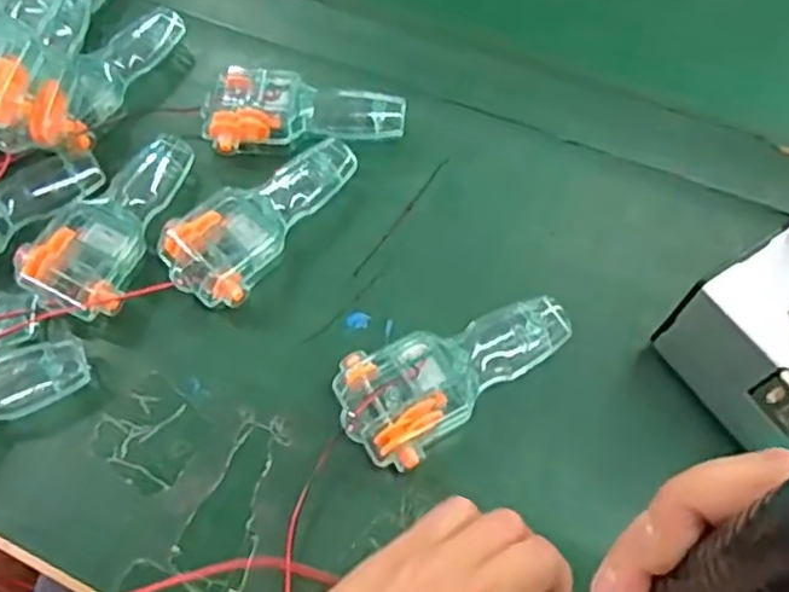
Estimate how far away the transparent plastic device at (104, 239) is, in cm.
43.2
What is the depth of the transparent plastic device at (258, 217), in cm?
43.6
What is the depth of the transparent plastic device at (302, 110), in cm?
46.9
